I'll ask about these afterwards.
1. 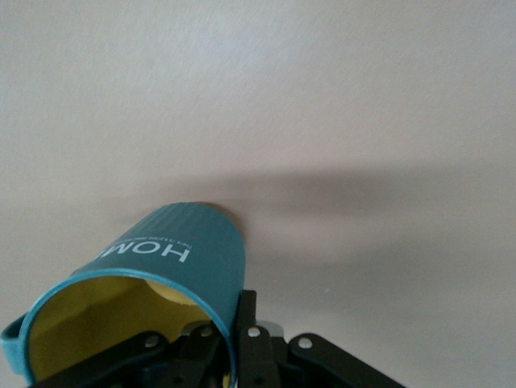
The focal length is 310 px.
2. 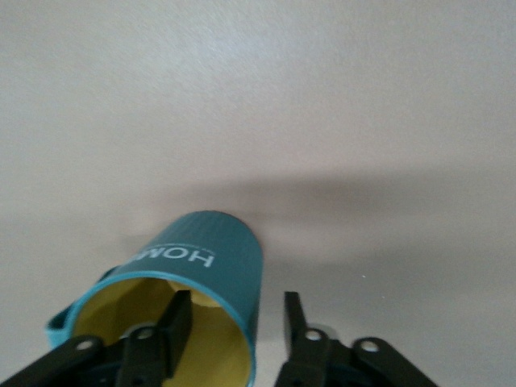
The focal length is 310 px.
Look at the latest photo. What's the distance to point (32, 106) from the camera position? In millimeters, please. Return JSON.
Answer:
{"result_mm": 207}
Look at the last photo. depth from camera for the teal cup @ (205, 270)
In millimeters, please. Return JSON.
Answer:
{"result_mm": 139}
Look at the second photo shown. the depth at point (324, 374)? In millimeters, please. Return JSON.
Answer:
{"result_mm": 91}
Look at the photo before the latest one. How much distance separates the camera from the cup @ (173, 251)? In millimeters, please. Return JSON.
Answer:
{"result_mm": 121}
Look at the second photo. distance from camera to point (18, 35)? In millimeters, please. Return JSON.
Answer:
{"result_mm": 197}
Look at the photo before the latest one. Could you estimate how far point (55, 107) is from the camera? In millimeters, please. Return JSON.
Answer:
{"result_mm": 203}
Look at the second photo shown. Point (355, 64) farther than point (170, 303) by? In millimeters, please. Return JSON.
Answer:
{"result_mm": 43}
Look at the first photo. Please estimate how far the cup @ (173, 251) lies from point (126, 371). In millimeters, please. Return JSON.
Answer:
{"result_mm": 42}
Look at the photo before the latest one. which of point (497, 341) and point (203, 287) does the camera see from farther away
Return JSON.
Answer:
{"result": "point (497, 341)"}
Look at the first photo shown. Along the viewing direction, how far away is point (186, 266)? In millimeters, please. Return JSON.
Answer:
{"result_mm": 116}
